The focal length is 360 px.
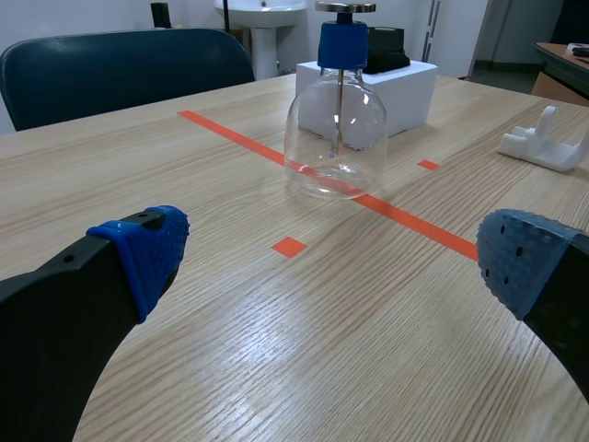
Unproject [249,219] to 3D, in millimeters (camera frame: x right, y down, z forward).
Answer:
(-40, -7, 304)

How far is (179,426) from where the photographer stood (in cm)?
16.6

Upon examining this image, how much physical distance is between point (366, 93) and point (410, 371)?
0.201 meters

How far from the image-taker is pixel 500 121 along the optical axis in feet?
1.764

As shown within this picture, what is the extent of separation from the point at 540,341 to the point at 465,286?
53mm

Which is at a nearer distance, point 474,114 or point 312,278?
point 312,278

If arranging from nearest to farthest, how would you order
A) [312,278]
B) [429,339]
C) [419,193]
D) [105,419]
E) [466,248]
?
[105,419] → [429,339] → [312,278] → [466,248] → [419,193]

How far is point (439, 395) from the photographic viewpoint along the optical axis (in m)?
0.183

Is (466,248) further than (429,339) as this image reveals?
Yes

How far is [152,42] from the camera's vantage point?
624 mm

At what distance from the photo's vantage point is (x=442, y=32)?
8.271ft

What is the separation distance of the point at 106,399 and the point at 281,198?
20.9cm

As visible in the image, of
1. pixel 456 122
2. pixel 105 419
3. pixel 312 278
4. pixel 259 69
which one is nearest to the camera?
pixel 105 419

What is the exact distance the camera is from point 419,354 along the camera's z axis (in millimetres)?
202

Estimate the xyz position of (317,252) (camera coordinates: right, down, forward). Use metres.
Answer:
(0.015, 0.019, 0.272)

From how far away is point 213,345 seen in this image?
202 mm

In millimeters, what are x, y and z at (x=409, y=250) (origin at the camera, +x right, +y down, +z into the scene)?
(86, 17, 278)

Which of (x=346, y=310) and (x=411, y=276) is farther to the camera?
(x=411, y=276)

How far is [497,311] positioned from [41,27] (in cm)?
185.8

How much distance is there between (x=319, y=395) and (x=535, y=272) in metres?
0.128

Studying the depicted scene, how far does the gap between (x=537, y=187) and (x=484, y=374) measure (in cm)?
25.7

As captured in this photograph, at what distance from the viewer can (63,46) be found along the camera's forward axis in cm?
55.2

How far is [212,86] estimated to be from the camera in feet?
2.287
